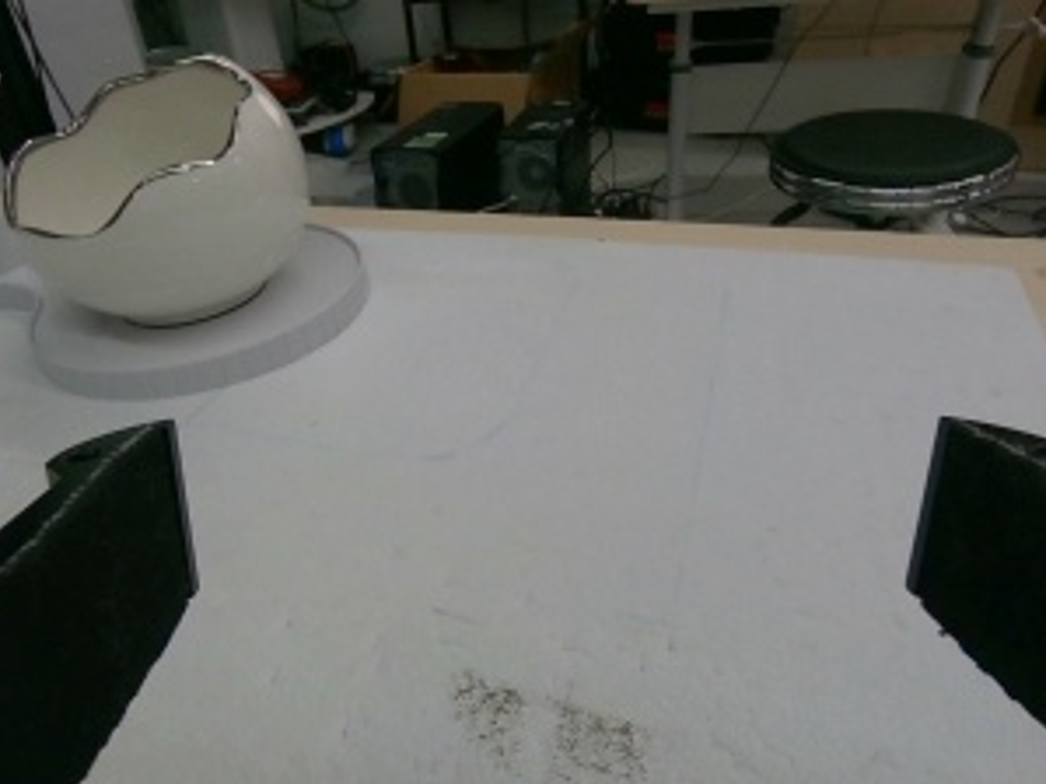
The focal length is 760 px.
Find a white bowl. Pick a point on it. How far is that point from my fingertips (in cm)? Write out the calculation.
Where the fingertips would meet: pixel (528, 463), depth ~ 11.2 cm
White bowl: pixel (155, 197), depth ~ 29.7 cm
Ahead = object depth - fingertip depth = 29.7 - 11.2 = 18.5 cm
Right of the fingertips ~ -13.1 cm
Down from the fingertips ~ -9.3 cm
Straight-line distance = sqrt(ahead**2 + right**2 + down**2) = sqrt(18.5**2 + (-13.1)**2 + (-9.3)**2) = 24.5 cm
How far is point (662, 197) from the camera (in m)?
2.013
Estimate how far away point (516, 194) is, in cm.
179.4
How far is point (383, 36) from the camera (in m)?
3.144
